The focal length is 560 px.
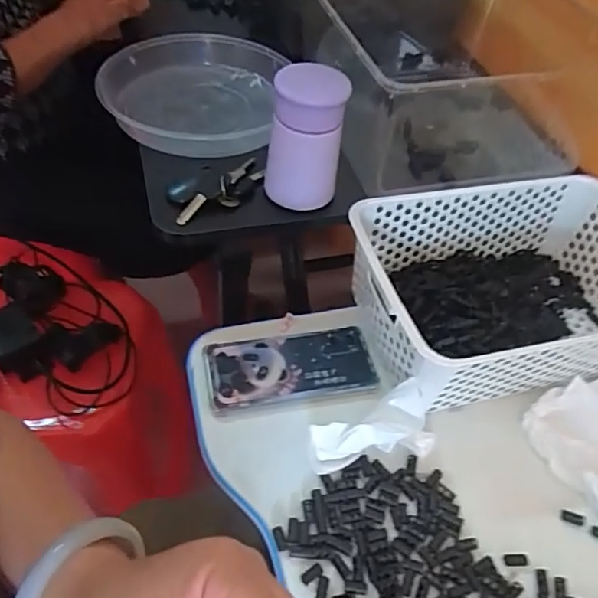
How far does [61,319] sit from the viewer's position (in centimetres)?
79.9

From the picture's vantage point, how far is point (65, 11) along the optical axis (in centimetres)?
74.1

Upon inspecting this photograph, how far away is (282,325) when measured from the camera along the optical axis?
0.609m

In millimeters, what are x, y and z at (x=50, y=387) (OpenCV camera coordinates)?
(-322, 115, 725)

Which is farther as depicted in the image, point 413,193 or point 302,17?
point 302,17

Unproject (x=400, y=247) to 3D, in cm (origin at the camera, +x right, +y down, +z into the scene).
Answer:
(11.4, -5.8, 63.6)

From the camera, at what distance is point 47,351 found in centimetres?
75.5

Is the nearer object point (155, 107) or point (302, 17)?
point (155, 107)

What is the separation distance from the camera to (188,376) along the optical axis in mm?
573

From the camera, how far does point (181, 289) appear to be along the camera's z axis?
1391 mm

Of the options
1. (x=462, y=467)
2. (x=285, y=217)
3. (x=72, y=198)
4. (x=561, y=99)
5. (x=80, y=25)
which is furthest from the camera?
(x=72, y=198)

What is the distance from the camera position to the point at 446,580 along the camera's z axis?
0.449 metres

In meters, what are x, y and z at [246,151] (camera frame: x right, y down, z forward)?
(-0.060, -0.170, 0.645)

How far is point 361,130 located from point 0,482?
49.4 cm

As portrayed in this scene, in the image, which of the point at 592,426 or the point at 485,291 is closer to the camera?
the point at 592,426

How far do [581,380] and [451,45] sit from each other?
575 millimetres

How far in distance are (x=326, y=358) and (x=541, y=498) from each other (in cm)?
23.0

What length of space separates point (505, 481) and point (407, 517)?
0.329 ft

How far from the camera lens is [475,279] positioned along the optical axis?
617 mm

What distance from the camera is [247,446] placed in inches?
20.61

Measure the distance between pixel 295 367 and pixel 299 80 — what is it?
27.5 centimetres

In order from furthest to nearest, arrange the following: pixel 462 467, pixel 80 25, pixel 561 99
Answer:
1. pixel 80 25
2. pixel 561 99
3. pixel 462 467

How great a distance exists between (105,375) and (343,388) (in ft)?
1.256
